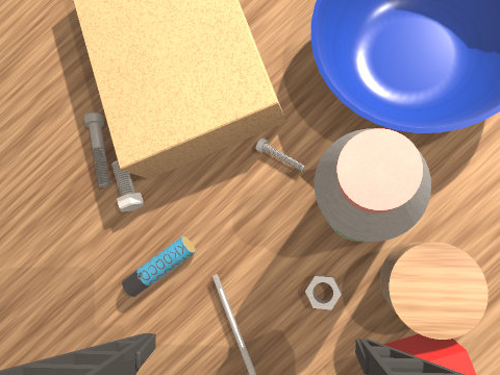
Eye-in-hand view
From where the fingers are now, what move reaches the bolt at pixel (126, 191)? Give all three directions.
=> 3.9 inches to the left, then 2.4 inches up, then 3.9 inches forward
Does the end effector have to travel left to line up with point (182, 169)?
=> Yes
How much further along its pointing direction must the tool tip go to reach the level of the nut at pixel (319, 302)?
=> Roughly 2.7 inches
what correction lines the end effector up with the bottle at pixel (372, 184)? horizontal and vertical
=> 1.7 inches to the right, then 2.6 inches up
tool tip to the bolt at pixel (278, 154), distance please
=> Roughly 4.9 inches
